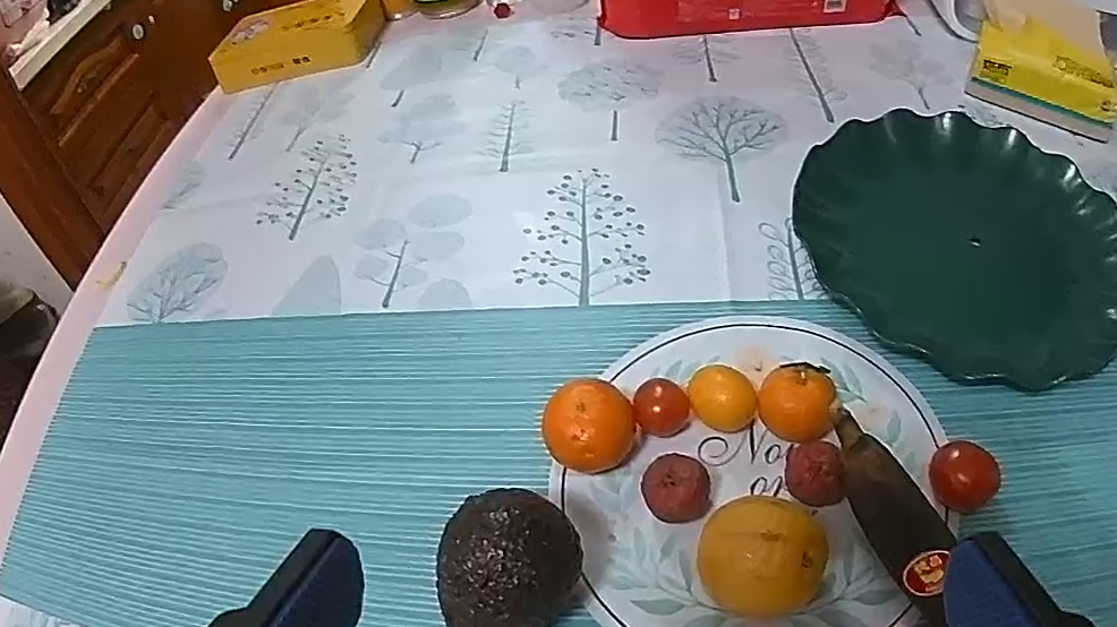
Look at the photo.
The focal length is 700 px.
(1) Would the large yellow-orange fruit at pixel (765, 551) sit on the left once the photo is rotated through 180 degrees?
Solution: Yes
(2) Suppose the large yellow-orange fruit at pixel (765, 551) stays put and the large orange at pixel (589, 423) is blown toward it. Would the large orange at pixel (589, 423) drift to the right in the photo?
Solution: Yes
(3) If the gripper ignored the item closer to the image's bottom edge, which of the large yellow-orange fruit at pixel (765, 551) or the large orange at pixel (589, 423) would it pick?
Solution: The large orange
(4) Suppose the image is cut down the middle and the two halves trade places. Would the dark green scalloped plate at pixel (973, 250) then sit in the left-hand half?
Solution: Yes
(5) Reading the photo row by row from the bottom, which of the large yellow-orange fruit at pixel (765, 551) or the large orange at pixel (589, 423) would you reach first?
Solution: The large yellow-orange fruit
